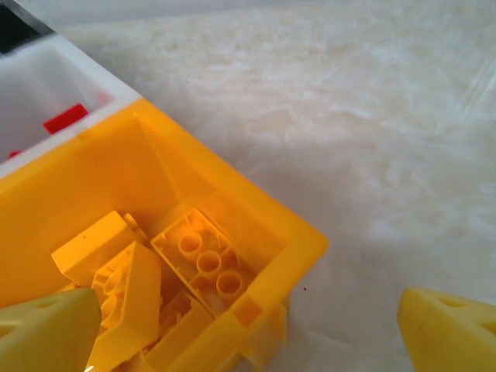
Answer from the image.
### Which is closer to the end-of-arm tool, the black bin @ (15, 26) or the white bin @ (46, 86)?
The white bin

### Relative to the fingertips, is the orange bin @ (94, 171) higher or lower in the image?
Higher

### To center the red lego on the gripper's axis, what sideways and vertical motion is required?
Left 13.8 centimeters and up 2.1 centimeters

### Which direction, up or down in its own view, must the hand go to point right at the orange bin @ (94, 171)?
Up

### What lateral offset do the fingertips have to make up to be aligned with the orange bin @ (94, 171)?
Left 7.8 centimeters

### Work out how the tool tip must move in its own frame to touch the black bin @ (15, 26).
Left 20.5 centimeters, up 8.6 centimeters and forward 23.6 centimeters

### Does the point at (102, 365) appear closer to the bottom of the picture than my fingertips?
Yes

